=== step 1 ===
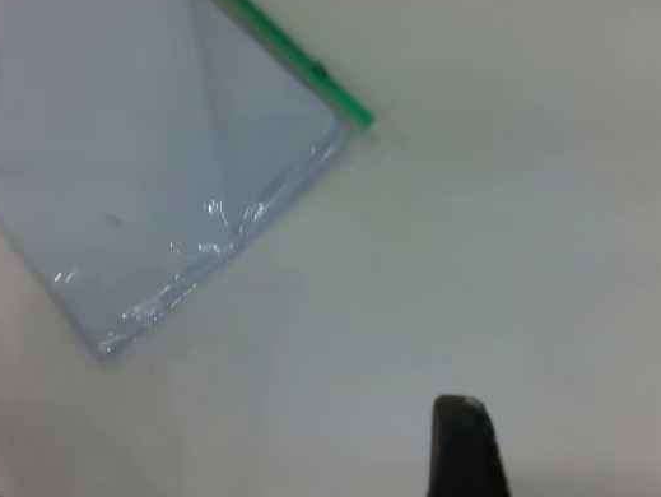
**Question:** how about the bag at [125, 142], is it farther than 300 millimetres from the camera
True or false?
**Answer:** true

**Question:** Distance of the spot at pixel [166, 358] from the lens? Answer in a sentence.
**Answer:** That's 490 millimetres.

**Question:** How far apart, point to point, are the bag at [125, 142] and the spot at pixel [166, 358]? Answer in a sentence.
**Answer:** It comes to 155 millimetres.

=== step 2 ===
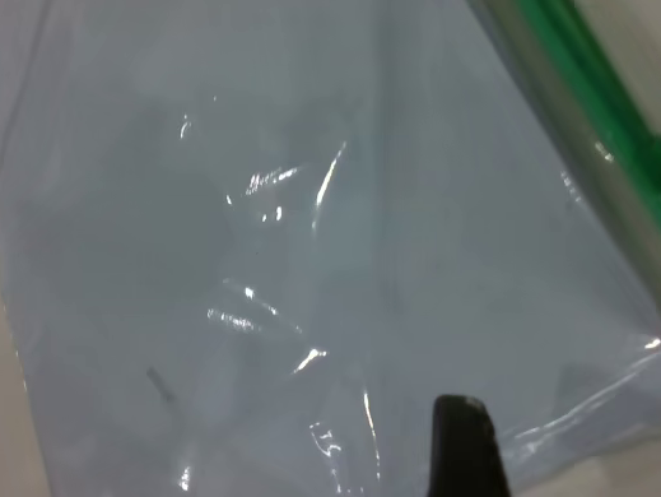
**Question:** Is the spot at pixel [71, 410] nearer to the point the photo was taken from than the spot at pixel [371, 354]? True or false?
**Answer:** false

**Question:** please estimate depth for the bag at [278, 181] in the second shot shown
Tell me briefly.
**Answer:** Roughly 252 millimetres from the viewpoint.

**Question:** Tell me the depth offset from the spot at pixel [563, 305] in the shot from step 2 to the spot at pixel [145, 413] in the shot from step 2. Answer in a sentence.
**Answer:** Depth difference is 67 millimetres.

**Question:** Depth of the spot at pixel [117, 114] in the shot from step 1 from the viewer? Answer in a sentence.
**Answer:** The camera is 541 millimetres from the spot at pixel [117, 114] in the shot from step 1.

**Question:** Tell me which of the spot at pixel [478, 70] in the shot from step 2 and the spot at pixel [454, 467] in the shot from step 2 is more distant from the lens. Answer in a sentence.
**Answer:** I think the spot at pixel [478, 70] in the shot from step 2.

